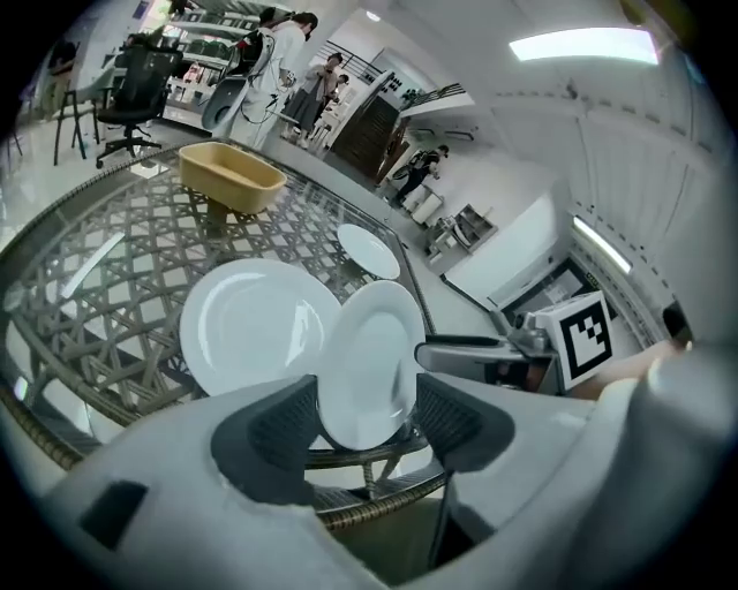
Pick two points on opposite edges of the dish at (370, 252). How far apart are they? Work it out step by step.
Actual span ~ 15.5 cm
Edges: (340, 227), (397, 276)
Span in pixels = sqrt((397 - 340)**2 + (276 - 227)**2) = 75 px
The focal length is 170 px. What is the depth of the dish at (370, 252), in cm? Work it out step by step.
Distance from the camera = focal length * actual span / span in pixels = 170 * 15.5 / 75 = 35.1 cm
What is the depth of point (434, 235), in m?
3.191
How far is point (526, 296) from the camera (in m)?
3.710
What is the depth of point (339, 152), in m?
3.688
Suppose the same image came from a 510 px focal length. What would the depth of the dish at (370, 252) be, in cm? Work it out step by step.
Distance from the camera = focal length * actual span / span in pixels = 510 * 15.5 / 75 = 105.4 cm
